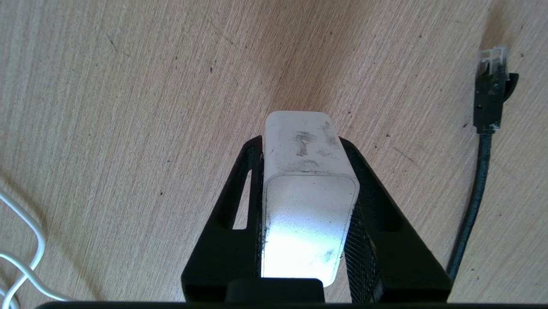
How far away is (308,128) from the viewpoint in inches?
4.05

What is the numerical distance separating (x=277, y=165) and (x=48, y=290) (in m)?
0.184

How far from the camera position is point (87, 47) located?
0.133 meters

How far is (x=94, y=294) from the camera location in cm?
17.8

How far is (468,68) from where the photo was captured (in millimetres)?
149

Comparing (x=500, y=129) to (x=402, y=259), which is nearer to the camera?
(x=402, y=259)

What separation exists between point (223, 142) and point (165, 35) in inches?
2.33

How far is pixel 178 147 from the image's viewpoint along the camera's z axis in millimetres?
151

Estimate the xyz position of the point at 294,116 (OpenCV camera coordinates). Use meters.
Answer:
(0.008, -0.017, 0.110)

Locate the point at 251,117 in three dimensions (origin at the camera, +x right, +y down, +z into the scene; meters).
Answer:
(-0.012, -0.022, 0.149)

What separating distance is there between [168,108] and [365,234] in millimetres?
114

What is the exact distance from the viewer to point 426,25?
141 millimetres

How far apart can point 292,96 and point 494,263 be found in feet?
0.584

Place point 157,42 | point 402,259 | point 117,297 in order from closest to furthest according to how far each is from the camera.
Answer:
point 402,259 → point 157,42 → point 117,297

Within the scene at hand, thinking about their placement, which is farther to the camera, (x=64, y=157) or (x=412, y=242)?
(x=64, y=157)

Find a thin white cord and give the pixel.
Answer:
[42, 243]

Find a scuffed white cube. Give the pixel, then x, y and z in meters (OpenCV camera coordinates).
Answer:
[306, 171], at (0.010, 0.004, 0.083)

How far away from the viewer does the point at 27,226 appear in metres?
0.160

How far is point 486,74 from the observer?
0.140 metres
